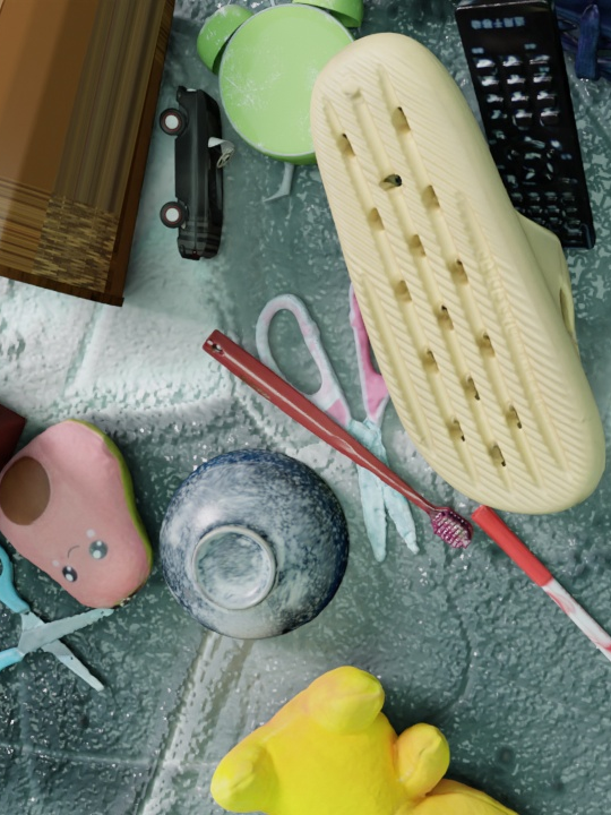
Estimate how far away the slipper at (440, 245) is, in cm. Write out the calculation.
Edge pixels: (379, 33), (539, 514)
Physical size across the view: about 27.0 cm
Size in pixels = sqrt((539 - 379)^2 + (514 - 33)^2) = 507 px
Focal length: about 1040 px
Distance from the camera = focal length * physical size / size in pixels = 1040 * 27.0 / 507 = 55.4 cm
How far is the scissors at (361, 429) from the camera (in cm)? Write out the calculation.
Edge pixels: (291, 293), (384, 560)
Physical size across the view: about 16.5 cm
Size in pixels = sqrt((384 - 291)^2 + (560 - 293)^2) = 283 px
Distance from the camera = focal length * physical size / size in pixels = 1040 * 16.5 / 283 = 60.6 cm
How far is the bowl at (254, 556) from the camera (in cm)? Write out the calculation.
Edge pixels: (159, 544), (349, 544)
Physical size across the view: about 10.9 cm
Size in pixels = 349 - 159 = 190 px
Distance from the camera = focal length * physical size / size in pixels = 1040 * 10.9 / 190 = 59.7 cm
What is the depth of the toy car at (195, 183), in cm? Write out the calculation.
Edge pixels: (194, 89), (199, 260)
Physical size across the view: about 9.5 cm
Size in pixels = sqrt((199 - 194)^2 + (260 - 89)^2) = 171 px
Distance from the camera = focal length * physical size / size in pixels = 1040 * 9.5 / 171 = 57.8 cm
